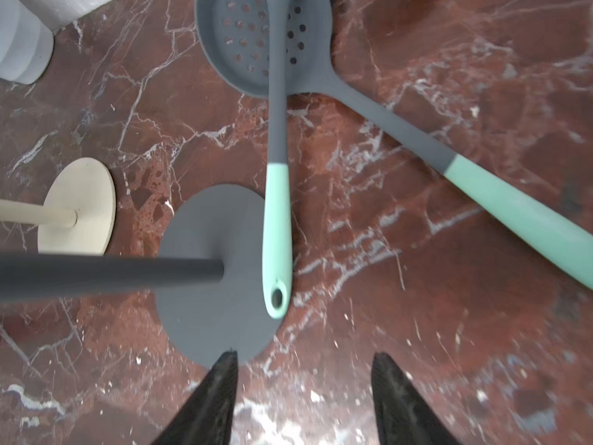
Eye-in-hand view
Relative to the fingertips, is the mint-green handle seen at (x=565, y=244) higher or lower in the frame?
higher

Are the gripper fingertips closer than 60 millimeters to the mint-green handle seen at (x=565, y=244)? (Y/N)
N

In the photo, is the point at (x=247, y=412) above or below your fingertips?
below

